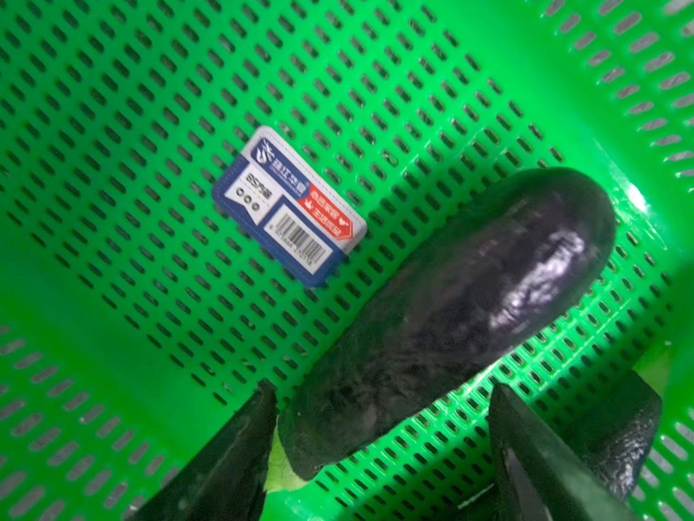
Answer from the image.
what sideways move puts the gripper in line with the green basket at column 434, row 78?
[A] 2.0 cm left [B] 2.0 cm right
[B]

what sideways move puts the gripper in line with the eggplant at column 514, row 260?
[A] 3.7 cm right [B] 3.7 cm left
[A]

the depth at the green basket at column 434, row 78?
[A] 4.0 cm [B] 8.4 cm [C] 5.8 cm [D] 12.1 cm
[D]

